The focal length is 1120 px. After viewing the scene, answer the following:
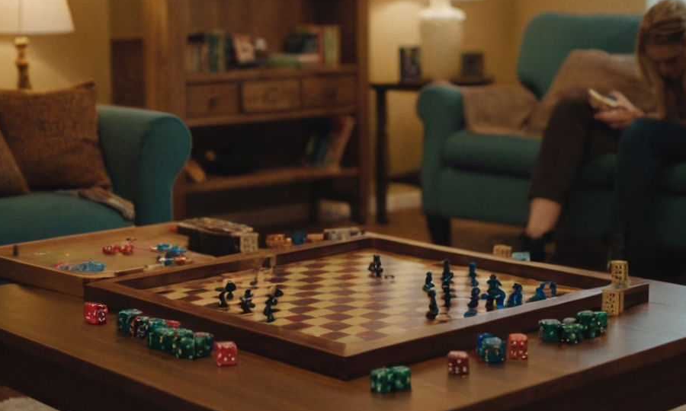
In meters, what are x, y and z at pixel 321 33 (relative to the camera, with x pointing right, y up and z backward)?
(-0.09, 0.75, -4.87)

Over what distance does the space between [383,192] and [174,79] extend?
1.19 m

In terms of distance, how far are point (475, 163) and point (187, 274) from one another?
2.28m

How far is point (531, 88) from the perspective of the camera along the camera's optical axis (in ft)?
15.1

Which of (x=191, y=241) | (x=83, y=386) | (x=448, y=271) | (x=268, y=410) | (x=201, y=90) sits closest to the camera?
(x=268, y=410)

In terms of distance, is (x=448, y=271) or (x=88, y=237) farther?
(x=88, y=237)

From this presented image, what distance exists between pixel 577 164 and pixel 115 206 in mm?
1574

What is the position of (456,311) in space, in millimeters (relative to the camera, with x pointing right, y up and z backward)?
(189, -177, -1867)

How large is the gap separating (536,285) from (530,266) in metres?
0.07

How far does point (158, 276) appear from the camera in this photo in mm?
2049

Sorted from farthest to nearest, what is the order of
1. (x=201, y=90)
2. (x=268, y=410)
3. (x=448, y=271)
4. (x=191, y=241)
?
(x=201, y=90)
(x=191, y=241)
(x=448, y=271)
(x=268, y=410)

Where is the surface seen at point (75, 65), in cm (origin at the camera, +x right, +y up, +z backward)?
(-105, 55, -442)

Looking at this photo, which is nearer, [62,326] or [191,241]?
[62,326]

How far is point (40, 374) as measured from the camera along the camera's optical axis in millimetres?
1783

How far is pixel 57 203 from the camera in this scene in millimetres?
3116

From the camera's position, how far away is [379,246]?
2.38 m

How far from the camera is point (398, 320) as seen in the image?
1.79 metres

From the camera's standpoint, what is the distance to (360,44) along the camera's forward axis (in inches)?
193

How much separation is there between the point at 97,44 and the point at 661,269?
234 centimetres

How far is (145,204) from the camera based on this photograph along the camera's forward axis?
328cm

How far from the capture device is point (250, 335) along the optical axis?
164cm

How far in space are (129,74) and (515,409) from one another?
3337 mm

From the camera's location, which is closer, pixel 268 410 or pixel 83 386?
pixel 268 410
